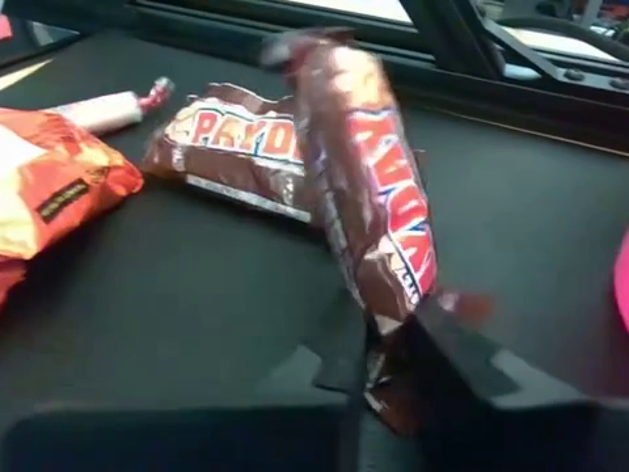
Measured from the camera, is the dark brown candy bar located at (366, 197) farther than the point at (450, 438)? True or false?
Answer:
true
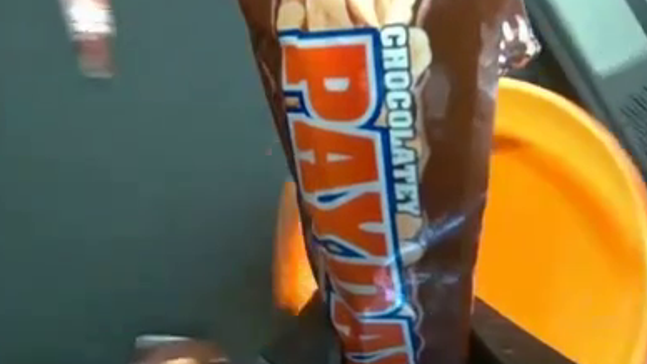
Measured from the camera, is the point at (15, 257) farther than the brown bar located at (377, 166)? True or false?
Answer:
true
